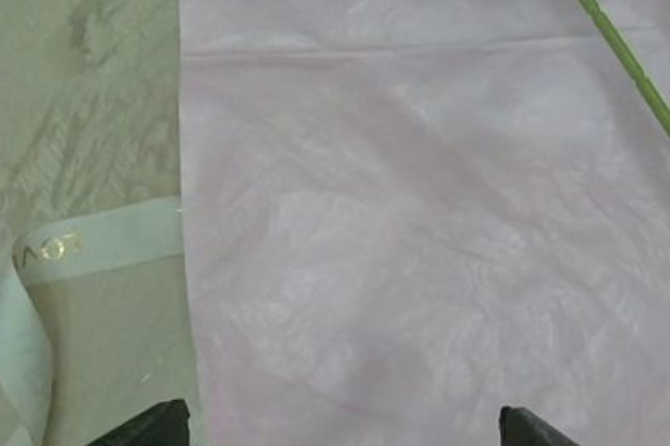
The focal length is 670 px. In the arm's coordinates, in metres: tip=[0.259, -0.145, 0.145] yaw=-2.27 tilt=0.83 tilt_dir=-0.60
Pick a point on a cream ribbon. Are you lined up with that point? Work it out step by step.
Cream ribbon: pixel (134, 234)
Spot straight below the gripper: (388, 361)
Gap right in the image ~ -0.108 m
Gap up in the image ~ 0.054 m
Image right, in the arm's axes = (cos(yaw), sin(yaw)) = (cos(-2.27), sin(-2.27)) = (-0.644, -0.765)
Image up, in the arm's axes = (-sin(yaw), cos(yaw)) = (0.765, -0.644)
Move = gap right * image right + gap up * image up = -0.108 * (-0.644, -0.765) + 0.054 * (0.765, -0.644) = (0.111, 0.048) m
Goal = tip + move = (0.259, -0.145) + (0.111, 0.048) = (0.370, -0.097) m
Distance to move = sqrt(0.111**2 + 0.048**2) = 0.121 m
Lined up (within 0.02 m)? 0.121 >= 0.02, so no
